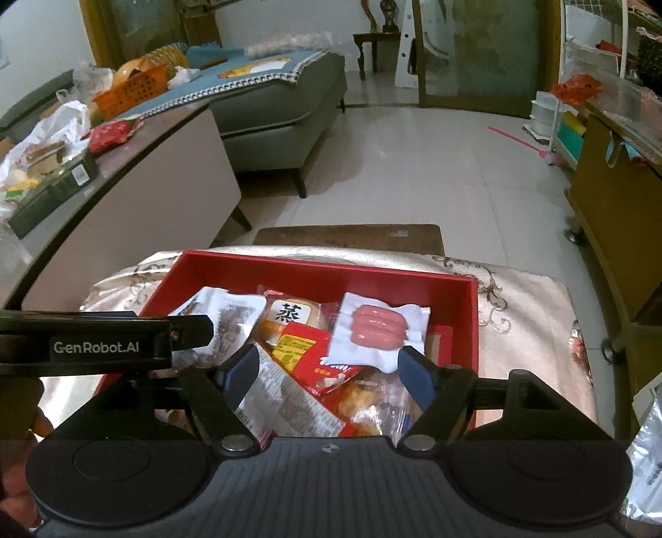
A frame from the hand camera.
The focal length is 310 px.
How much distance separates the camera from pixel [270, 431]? 16 cm.
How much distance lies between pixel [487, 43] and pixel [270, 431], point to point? 182 cm.
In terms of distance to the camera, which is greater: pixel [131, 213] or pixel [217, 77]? Pixel [217, 77].
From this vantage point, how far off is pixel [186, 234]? 60 cm.
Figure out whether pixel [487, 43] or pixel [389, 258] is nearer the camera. Pixel [389, 258].
